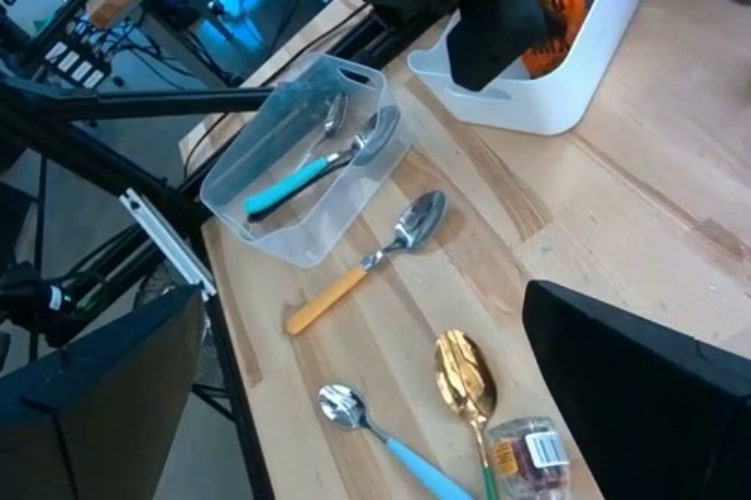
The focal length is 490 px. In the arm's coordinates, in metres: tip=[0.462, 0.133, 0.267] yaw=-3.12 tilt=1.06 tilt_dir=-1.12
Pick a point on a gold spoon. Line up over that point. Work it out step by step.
Gold spoon: at (463, 377)
Going straight down, the gripper lands at: (616, 447)
Error right in the picture ≈ -0.078 m
Error up in the picture ≈ 0.048 m
Picture right, in the arm's axes = (cos(yaw), sin(yaw)) = (cos(-3.12), sin(-3.12)) = (-1.000, -0.022)
Picture up, in the arm's axes = (-sin(yaw), cos(yaw)) = (0.022, -1.000)
Move = error right × picture right + error up × picture up = -0.078 × (-1.000, -0.022) + 0.048 × (0.022, -1.000) = (0.079, -0.046) m
Goal = tip + move = (0.462, 0.133) + (0.079, -0.046) = (0.541, 0.087) m
Distance to move = √(0.079² + (-0.046)²) = 0.091 m
Lined up already (within 0.02 m)? 0.091 ≥ 0.02, so no
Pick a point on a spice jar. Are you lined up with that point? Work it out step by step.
Spice jar: at (527, 454)
Going straight down, the gripper lands at: (616, 447)
Error right in the picture ≈ -0.040 m
Error up in the picture ≈ -0.005 m
Picture right, in the arm's axes = (cos(yaw), sin(yaw)) = (cos(-3.12), sin(-3.12)) = (-1.000, -0.022)
Picture up, in the arm's axes = (-sin(yaw), cos(yaw)) = (0.022, -1.000)
Move = error right × picture right + error up × picture up = -0.040 × (-1.000, -0.022) + (-0.005) × (0.022, -1.000) = (0.040, 0.006) m
Goal = tip + move = (0.462, 0.133) + (0.040, 0.006) = (0.502, 0.139) m
Distance to move = √(0.040² + 0.006²) = 0.040 m
Lined up (within 0.02 m)? 0.040 ≥ 0.02, so no
